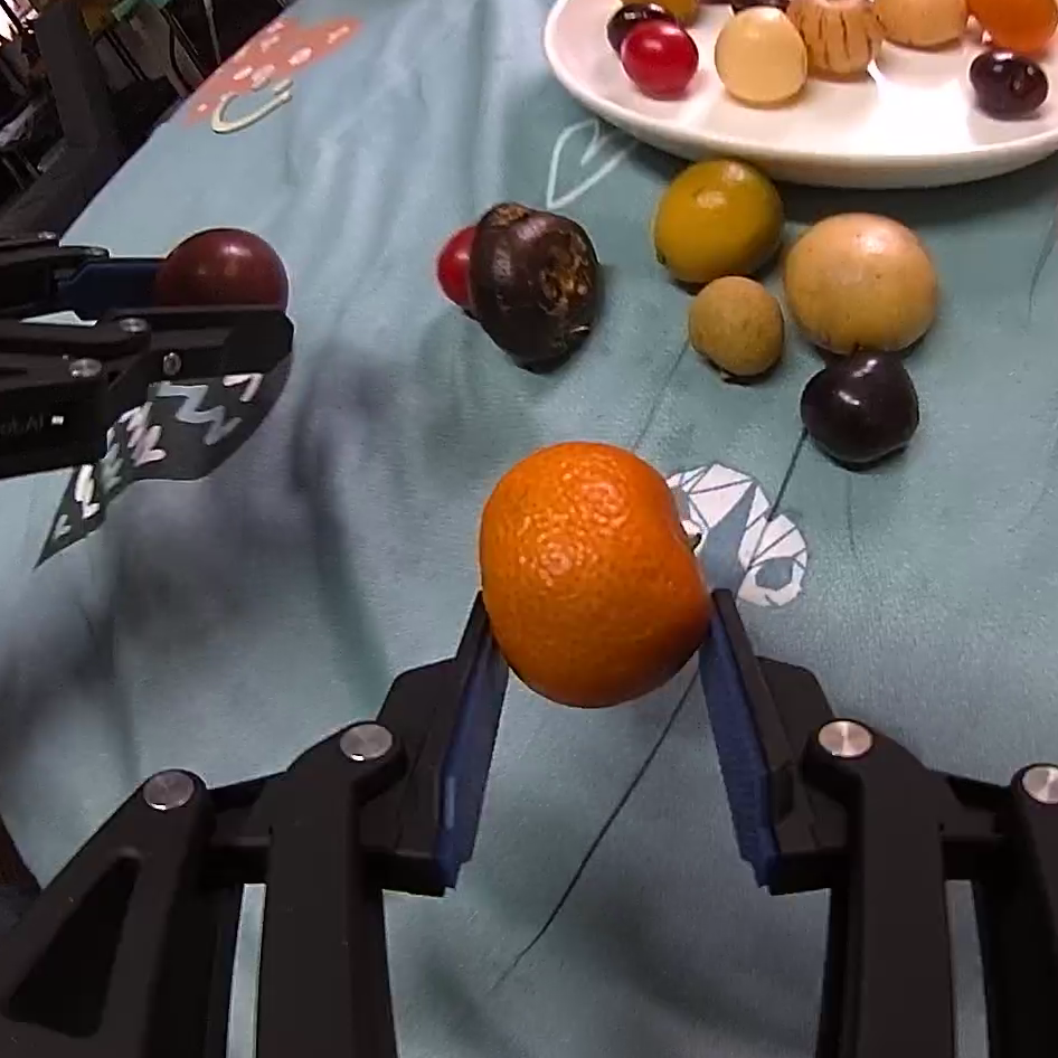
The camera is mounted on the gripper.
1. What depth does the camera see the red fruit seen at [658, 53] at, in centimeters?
24.6 cm
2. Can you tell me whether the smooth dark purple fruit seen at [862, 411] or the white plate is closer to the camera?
The smooth dark purple fruit
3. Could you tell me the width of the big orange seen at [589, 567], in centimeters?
3.2 cm
